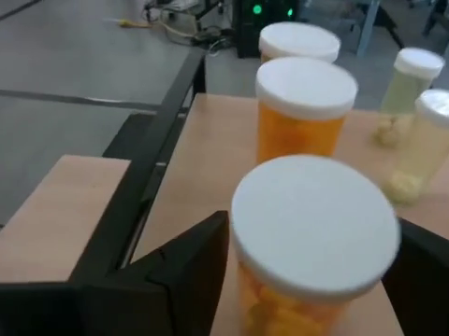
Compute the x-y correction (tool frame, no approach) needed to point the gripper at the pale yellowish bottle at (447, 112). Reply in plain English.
To point right at the pale yellowish bottle at (447, 112), I need to shift 7.0 centimetres right and 3.4 centimetres up.

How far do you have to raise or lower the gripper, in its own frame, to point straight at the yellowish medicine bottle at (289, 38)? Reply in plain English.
For the arm to point straight at the yellowish medicine bottle at (289, 38), its up/down shift in the end effector's frame is 6.7 centimetres up.

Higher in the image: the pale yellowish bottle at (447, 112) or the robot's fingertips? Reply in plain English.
The pale yellowish bottle at (447, 112) is higher in the image.

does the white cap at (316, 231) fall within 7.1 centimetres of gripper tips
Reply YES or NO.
YES

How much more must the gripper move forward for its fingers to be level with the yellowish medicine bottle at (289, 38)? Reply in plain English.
To be level with the yellowish medicine bottle at (289, 38), the gripper must still advance 8.6 centimetres.

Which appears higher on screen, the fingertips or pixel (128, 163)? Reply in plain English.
Pixel (128, 163) is higher in the image.

